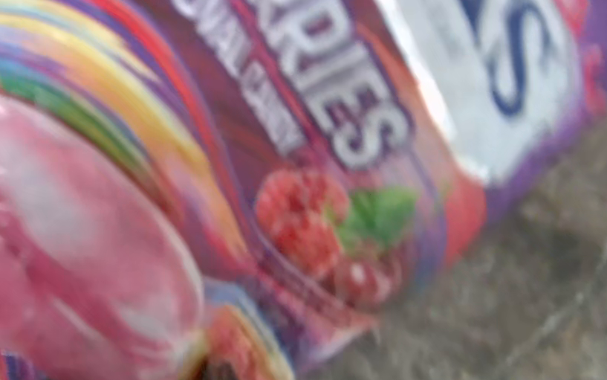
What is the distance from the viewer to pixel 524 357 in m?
0.132

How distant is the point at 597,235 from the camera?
13.2 cm

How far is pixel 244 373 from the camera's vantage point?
0.086 m

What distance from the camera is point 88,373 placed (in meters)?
0.071

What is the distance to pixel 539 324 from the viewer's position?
0.432 feet

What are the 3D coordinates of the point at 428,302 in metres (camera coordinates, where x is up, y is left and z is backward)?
(-0.021, -0.023, -0.123)

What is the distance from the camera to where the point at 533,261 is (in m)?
0.129

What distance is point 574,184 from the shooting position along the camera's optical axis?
0.128m

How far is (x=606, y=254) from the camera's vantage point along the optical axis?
13.3cm

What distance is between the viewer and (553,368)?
0.135 metres
